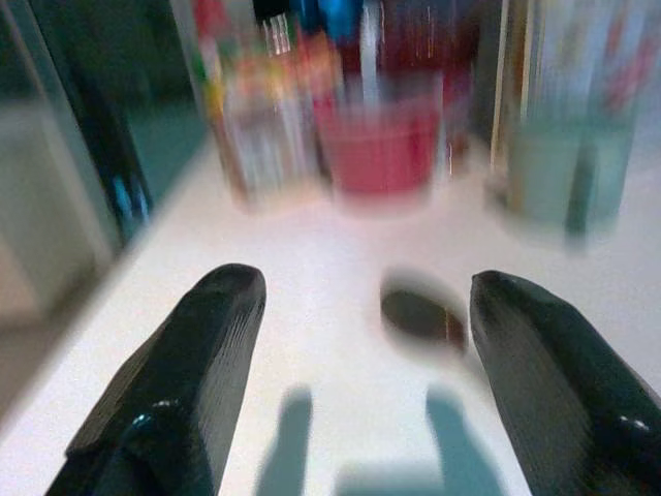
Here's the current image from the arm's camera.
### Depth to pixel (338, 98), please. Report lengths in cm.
47.2 cm

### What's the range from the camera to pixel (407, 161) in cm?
40.3 cm

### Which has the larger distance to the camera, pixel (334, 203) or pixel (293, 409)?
pixel (334, 203)

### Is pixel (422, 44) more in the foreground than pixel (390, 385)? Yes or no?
no

